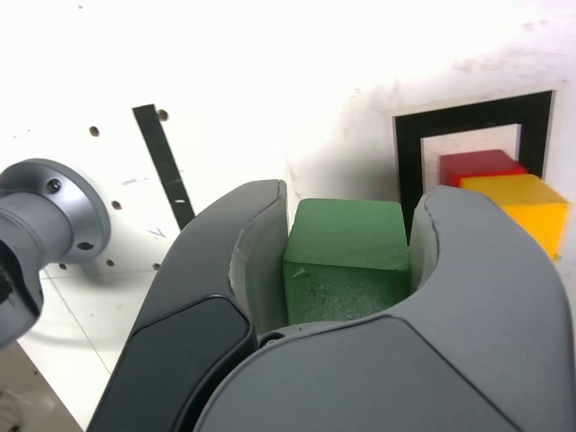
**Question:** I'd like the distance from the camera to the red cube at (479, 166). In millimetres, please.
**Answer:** 220 millimetres.

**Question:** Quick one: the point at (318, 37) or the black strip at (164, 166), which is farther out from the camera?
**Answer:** The black strip at (164, 166).

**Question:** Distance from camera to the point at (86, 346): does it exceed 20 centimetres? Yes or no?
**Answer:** Yes.

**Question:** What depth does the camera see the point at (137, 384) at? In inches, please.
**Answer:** 2.4 inches.

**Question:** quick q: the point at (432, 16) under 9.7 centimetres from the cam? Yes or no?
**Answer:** No.

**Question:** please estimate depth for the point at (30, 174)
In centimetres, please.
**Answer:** 29.5 centimetres.

